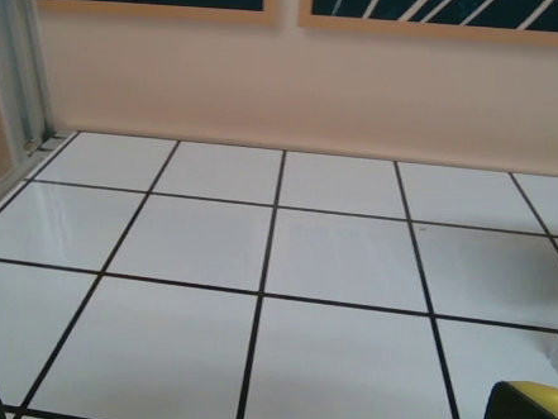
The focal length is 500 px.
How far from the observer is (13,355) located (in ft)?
0.795

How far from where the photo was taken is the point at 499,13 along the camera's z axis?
43.2 cm

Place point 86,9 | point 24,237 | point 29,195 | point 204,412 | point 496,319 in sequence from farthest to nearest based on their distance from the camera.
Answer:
point 86,9, point 29,195, point 24,237, point 496,319, point 204,412

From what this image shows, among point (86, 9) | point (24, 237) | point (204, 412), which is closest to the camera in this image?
point (204, 412)

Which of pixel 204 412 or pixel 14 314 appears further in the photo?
pixel 14 314

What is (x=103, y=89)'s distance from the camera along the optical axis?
1.610 ft

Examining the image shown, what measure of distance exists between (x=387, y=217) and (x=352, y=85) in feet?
0.492

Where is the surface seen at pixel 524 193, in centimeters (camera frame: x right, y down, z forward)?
(20.2, -1.3, 43.0)

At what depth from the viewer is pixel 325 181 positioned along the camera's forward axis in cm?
42.2

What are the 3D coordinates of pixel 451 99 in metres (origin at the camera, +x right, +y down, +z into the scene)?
(0.156, -0.100, 0.471)

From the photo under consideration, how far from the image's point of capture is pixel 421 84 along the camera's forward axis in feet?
1.528

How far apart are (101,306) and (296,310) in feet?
0.367

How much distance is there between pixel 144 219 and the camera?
1.165 ft

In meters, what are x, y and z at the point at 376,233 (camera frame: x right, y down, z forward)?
(0.069, 0.017, 0.363)

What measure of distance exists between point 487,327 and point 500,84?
25.8cm

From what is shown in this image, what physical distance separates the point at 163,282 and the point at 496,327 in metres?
0.194

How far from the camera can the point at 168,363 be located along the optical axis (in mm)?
248

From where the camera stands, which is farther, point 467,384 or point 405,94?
point 405,94

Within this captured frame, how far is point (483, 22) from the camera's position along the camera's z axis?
1.433 feet

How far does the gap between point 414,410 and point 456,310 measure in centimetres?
8.2

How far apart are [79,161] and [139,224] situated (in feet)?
0.384

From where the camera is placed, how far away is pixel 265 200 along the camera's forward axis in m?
0.390

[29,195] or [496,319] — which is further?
[29,195]
